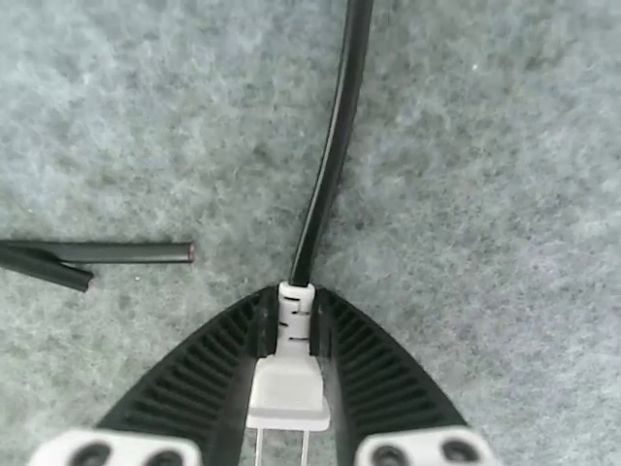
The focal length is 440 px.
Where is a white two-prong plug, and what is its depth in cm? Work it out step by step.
Pixel: (287, 400)
Opposite edges: (288, 283), (288, 429)
Apparent size = 429 - 283 = 146 px
Physical size ≈ 3.9 cm
Distance = focal length · physical size / apparent size = 440 · 3.9 / 146 = 11.8 cm
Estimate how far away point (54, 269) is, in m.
0.11
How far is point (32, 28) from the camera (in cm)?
9.8
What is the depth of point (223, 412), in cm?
8.3
